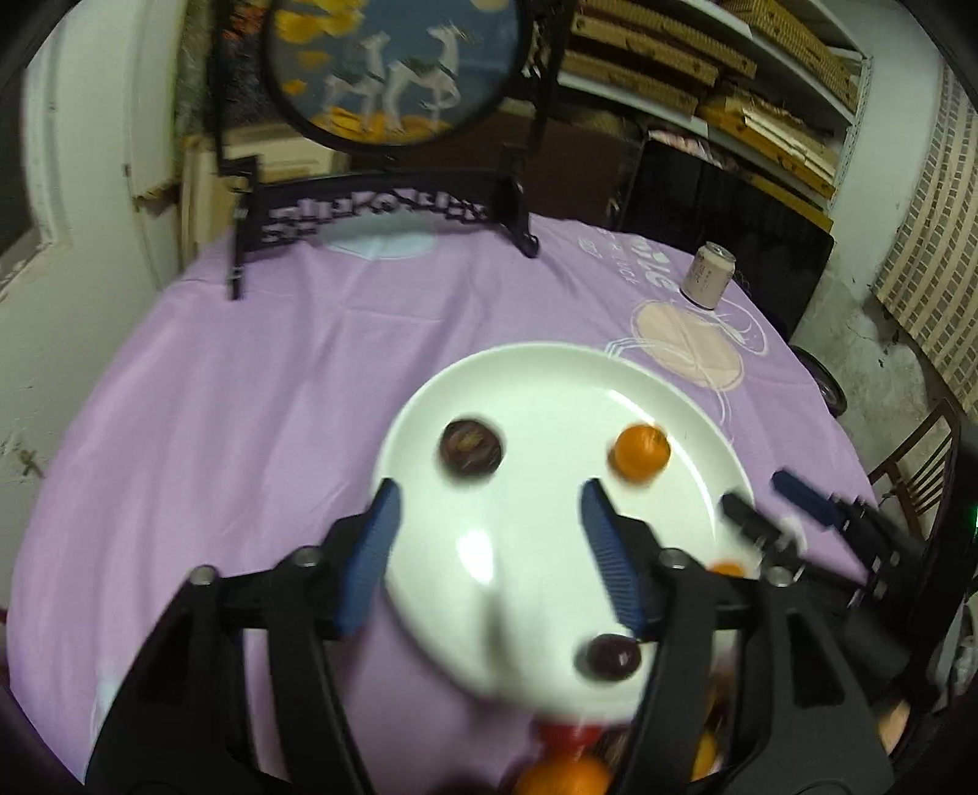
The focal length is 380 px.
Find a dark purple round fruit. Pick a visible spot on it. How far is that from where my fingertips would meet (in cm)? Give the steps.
Where the fingertips would meet: pixel (488, 486), depth ≈ 13.1 cm
Dark purple round fruit: pixel (470, 451), depth ≈ 21.7 cm
Ahead = object depth - fingertip depth = 21.7 - 13.1 = 8.6 cm
Right of the fingertips ≈ -1.1 cm
Down from the fingertips ≈ 0.2 cm
Total distance = √(ahead² + right² + down²) = √(8.6² + (-1.1)² + 0.2²) = 8.7 cm
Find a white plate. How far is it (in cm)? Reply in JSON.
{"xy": [494, 581], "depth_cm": 18.5}
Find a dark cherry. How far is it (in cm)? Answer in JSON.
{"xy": [612, 658], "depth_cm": 14.4}
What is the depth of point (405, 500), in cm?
19.5
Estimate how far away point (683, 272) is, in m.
0.562
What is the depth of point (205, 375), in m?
0.246
